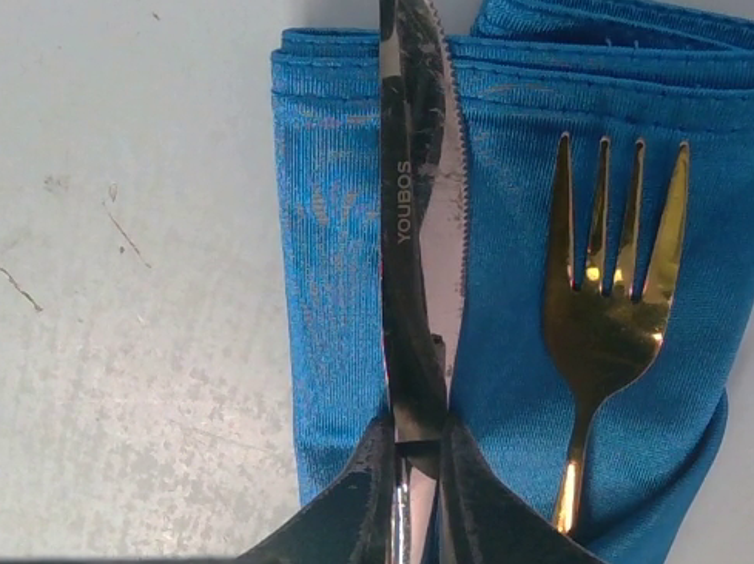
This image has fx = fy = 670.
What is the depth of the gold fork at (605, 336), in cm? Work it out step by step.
Actual span ≈ 2.4 cm
Opposite edges: (545, 332), (662, 341)
Span in the image = √((662 - 545)² + (341 - 332)²) = 117 px
Distance from the camera = focal length · actual span / span in the image = 670 · 2.4 / 117 = 13.7 cm
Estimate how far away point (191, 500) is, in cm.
17.1
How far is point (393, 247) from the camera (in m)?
0.122
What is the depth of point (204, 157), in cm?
12.8
